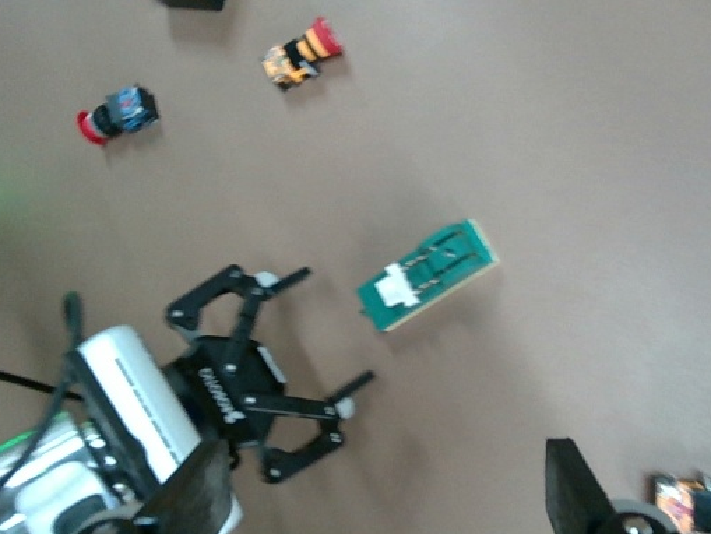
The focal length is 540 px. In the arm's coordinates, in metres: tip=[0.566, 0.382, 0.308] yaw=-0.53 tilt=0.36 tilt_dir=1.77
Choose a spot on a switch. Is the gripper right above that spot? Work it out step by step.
Switch: pixel (429, 276)
Going straight down, the gripper lands at: (497, 380)
Gap right in the image ≈ -0.050 m
Gap up in the image ≈ 0.090 m
Image right, in the arm's axes = (cos(yaw), sin(yaw)) = (cos(-0.53), sin(-0.53)) = (0.863, -0.506)
Image up, in the arm's axes = (-sin(yaw), cos(yaw)) = (0.506, 0.863)
Move = gap right × image right + gap up × image up = -0.050 × (0.863, -0.506) + 0.090 × (0.506, 0.863) = (0.002, 0.103) m
Target = tip + move = (0.566, 0.382) + (0.002, 0.103) = (0.568, 0.485) m
Length of the move = √(0.002² + 0.103²) = 0.103 m
Lined up (within 0.02 m)? 0.103 ≥ 0.02, so no
